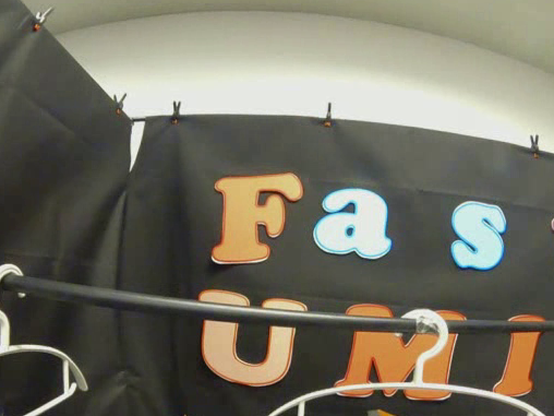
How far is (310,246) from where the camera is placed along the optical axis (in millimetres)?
1056

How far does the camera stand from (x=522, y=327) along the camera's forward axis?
305 mm

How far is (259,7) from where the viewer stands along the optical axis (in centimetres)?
167.5

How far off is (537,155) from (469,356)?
0.86 metres

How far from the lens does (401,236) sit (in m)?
1.01

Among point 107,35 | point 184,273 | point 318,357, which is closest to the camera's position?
point 318,357

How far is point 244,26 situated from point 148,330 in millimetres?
1605

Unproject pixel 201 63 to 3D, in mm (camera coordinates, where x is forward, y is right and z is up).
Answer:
(1441, -339, 755)

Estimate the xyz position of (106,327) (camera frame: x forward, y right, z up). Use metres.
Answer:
(1.001, -0.578, -0.428)

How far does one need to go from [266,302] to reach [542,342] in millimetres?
928

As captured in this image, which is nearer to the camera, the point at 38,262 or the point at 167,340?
the point at 38,262

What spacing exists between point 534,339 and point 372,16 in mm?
1840

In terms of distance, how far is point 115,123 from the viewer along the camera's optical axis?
1.20m

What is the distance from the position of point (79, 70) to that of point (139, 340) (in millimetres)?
1059

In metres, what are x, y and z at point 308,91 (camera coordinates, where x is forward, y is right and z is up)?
(1.302, 0.117, 0.526)

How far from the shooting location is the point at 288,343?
0.95 metres

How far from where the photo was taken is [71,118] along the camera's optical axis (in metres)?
0.94

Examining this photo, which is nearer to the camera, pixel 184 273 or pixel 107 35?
pixel 184 273

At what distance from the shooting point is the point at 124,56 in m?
1.56

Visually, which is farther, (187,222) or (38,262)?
(187,222)

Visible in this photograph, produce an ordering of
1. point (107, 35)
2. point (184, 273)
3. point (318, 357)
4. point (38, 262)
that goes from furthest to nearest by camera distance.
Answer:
1. point (107, 35)
2. point (184, 273)
3. point (318, 357)
4. point (38, 262)

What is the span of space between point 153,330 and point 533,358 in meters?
1.29

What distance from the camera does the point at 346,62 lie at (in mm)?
1345
